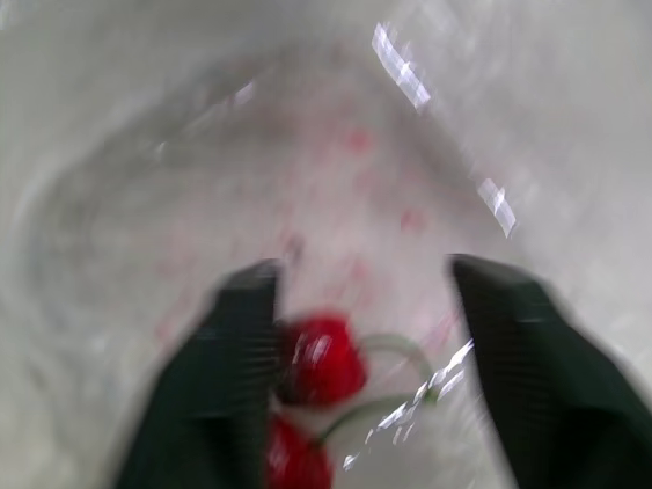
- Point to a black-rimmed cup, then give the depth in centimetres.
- Not in the image.
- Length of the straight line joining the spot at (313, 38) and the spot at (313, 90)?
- Around 1.6 cm.
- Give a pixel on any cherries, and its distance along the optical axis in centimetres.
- (326, 360), 12.8 cm
